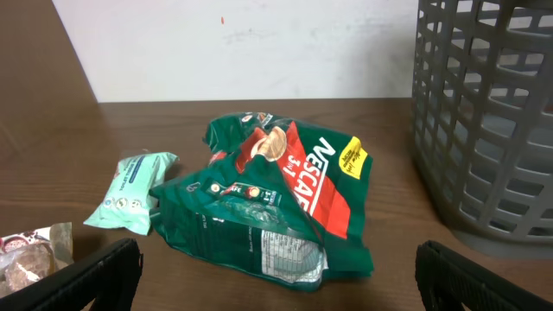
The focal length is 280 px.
- Please report the left/right offset of the small mint packet from the gripper. Use centimetres. A rough figure will do. Leave out the unit. Positive means right.
= -18
- Along the direction of approach, how far does the green Nescafe bag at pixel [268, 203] lie ahead of the tips? Use centimetres. A rough figure will do. Leave out the unit.
= 13
- Is the gripper lined up with the green Nescafe bag to within 5 cm? (yes/no)
= No
